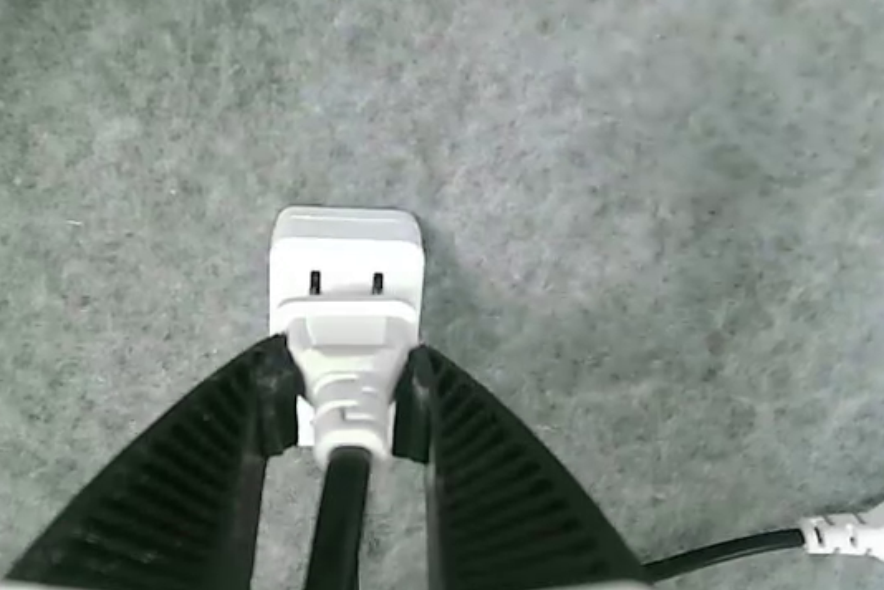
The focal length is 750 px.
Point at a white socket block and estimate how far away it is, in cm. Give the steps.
Location: (345, 264)
Opposite edges: (287, 335), (417, 335)
Span in the image = 417 - 287 = 130 px
True span: about 2.4 cm
Depth = focal length * true span / span in the image = 750 * 2.4 / 130 = 13.8 cm
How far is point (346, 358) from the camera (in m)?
0.126
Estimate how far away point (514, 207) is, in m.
0.172
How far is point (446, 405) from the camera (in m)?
0.114
